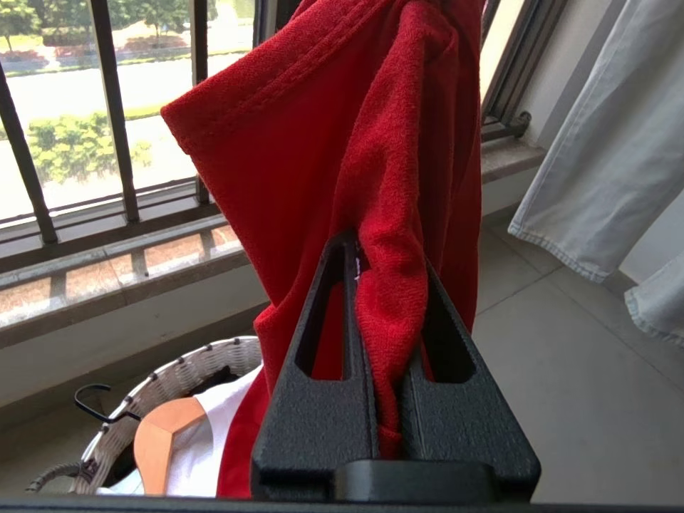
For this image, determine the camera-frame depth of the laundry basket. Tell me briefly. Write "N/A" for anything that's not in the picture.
The depth is 61.4 centimetres.
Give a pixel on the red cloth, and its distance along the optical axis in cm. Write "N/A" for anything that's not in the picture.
[382, 249], 9.1 centimetres
